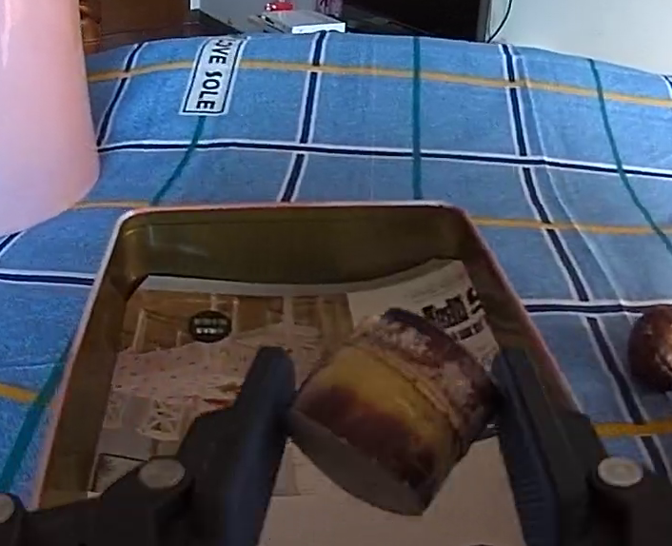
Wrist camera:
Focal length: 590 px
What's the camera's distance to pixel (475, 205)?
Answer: Approximately 13.5 inches.
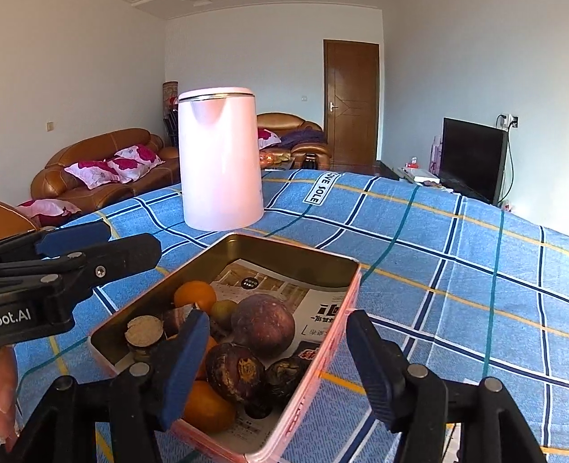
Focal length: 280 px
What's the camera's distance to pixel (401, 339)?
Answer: Approximately 8.4 inches.
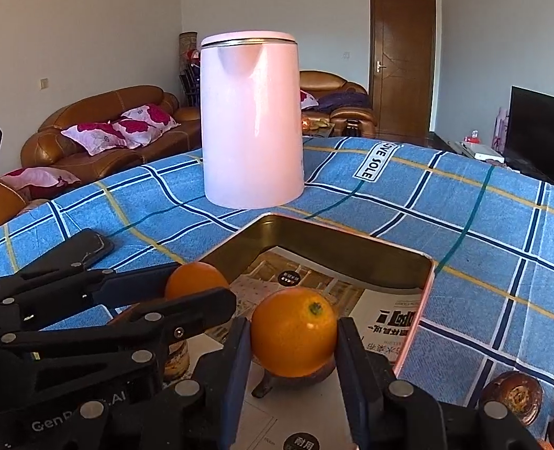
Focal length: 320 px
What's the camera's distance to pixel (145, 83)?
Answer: Approximately 131.6 inches.
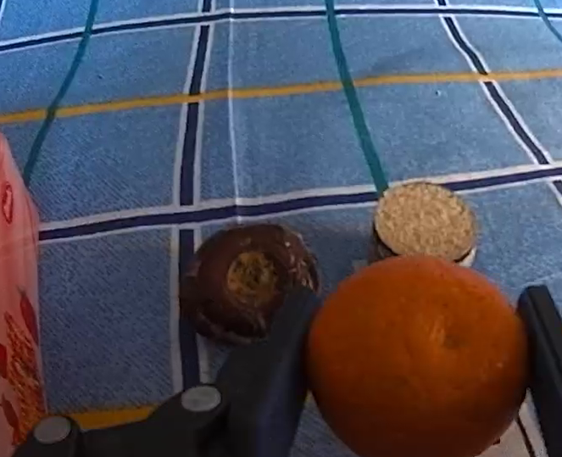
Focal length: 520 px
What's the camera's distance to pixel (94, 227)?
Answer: Approximately 7.7 inches.
